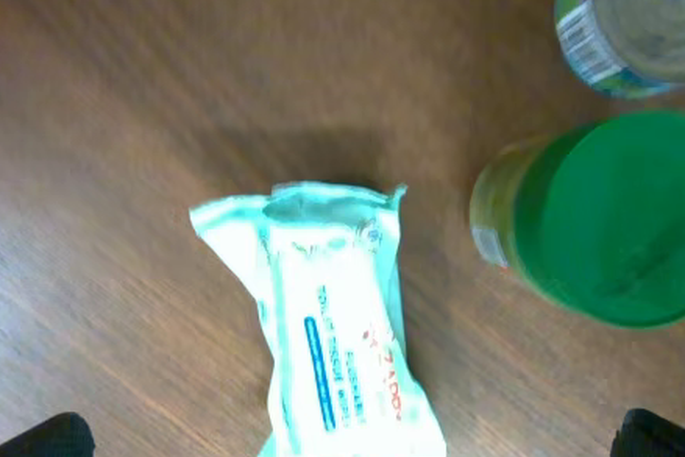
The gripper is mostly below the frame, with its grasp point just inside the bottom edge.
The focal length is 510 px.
Please check if the fingers are aligned to the jar lid located at (635, 214) within 5 cm. (Y/N)
Answer: N
Check whether the end effector's approach axis comes within 5 cm of the can located at (659, 27). (Y/N)
Answer: N
Euclidean distance, fingertips → the pouch located at (334, 331)? A rough figure will do.
Answer: 11 cm
i need the depth for the jar lid located at (635, 214)
A rough figure will do.
Answer: 15 cm
Along the gripper's pointing direction, how far is the fingertip plane from the can located at (659, 27)? A rough figure will do.
Answer: 14 cm
